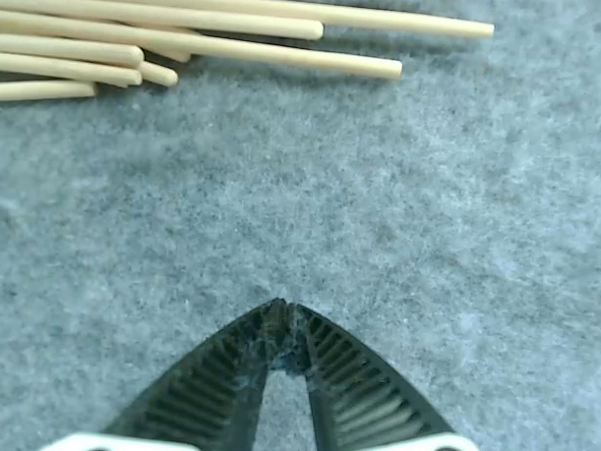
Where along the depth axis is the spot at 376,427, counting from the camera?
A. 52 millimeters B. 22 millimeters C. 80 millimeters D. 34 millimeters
C.
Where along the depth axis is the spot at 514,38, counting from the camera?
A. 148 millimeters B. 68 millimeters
A.
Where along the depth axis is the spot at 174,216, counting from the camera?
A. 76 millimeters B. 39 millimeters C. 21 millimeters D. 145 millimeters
D.
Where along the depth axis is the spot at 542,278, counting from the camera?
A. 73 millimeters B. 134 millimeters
B.
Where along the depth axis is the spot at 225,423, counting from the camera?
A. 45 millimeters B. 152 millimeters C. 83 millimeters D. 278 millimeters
C.
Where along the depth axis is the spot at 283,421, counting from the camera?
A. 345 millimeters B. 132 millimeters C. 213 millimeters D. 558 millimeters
B.
